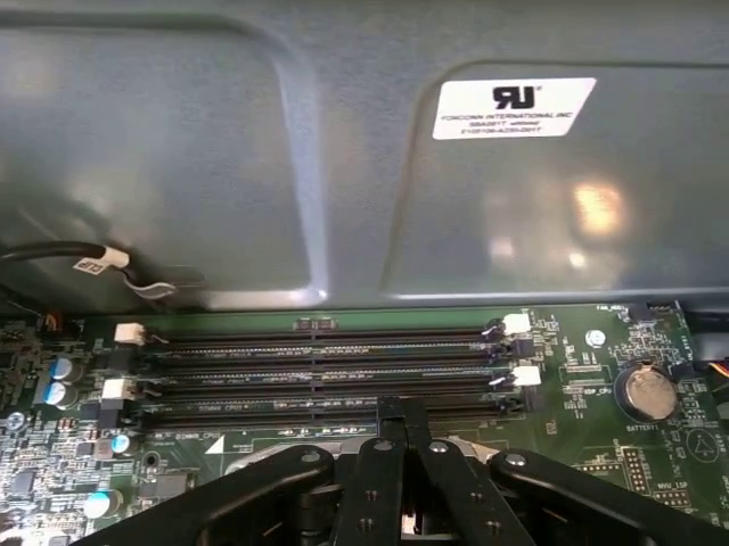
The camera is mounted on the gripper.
1. Of the spot at (19,435) and the spot at (427,38), which one is farther from the camera?
the spot at (19,435)
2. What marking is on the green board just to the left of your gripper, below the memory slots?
There is a solid white triangle printed on the board.
3. The grey case wall at (343,171) or the spot at (145,443), which one's closer?
the grey case wall at (343,171)
4. How far off is the spot at (425,393) from whoever took this picture? In cm, please.
about 17.5 cm
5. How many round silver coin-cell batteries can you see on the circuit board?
Just one.
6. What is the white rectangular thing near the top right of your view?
It is a printed label stuck on the grey metal panel.
